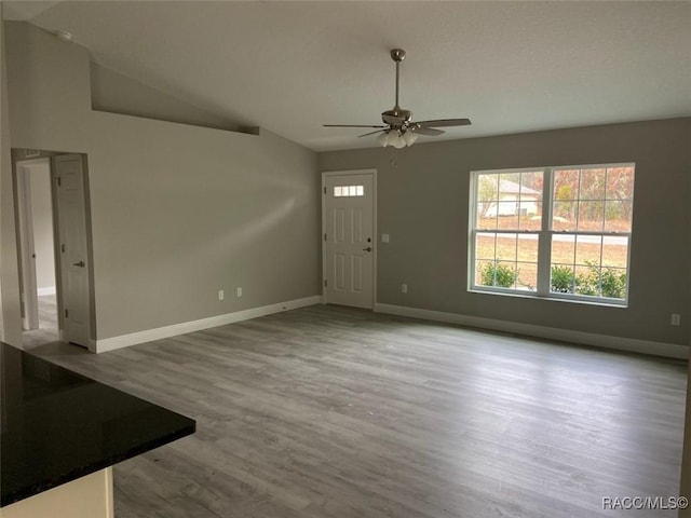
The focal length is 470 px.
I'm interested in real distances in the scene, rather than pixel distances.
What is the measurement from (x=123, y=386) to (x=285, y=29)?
3370mm

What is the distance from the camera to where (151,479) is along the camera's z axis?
271cm

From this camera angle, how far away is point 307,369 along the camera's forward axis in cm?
458

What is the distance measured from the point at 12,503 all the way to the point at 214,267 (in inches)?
214

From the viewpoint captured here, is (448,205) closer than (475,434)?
No

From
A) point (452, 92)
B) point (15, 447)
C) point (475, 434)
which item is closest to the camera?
point (15, 447)

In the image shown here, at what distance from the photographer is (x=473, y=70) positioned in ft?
14.0

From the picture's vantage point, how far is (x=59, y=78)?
4555mm

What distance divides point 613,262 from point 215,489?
15.8ft

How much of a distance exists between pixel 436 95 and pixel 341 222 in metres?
3.08

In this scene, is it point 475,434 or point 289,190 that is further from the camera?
point 289,190

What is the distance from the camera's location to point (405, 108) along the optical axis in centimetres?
530

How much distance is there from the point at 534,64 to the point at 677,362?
334cm

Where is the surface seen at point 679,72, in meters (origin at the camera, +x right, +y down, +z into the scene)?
(2.77, -1.54, 3.90)

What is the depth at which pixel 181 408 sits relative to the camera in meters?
3.66

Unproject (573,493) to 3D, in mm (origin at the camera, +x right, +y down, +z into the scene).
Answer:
(1240, 1276, 2557)

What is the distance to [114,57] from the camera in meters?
4.95

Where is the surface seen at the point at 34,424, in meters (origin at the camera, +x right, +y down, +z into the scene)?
(-0.78, 0.42, 1.18)

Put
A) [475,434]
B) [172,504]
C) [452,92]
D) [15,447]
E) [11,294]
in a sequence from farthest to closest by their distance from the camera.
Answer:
[452,92] → [11,294] → [475,434] → [172,504] → [15,447]

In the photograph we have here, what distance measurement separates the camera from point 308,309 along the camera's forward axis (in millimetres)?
7422

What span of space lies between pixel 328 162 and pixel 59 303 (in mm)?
4267

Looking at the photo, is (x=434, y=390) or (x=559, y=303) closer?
(x=434, y=390)

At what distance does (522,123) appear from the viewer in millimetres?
5398
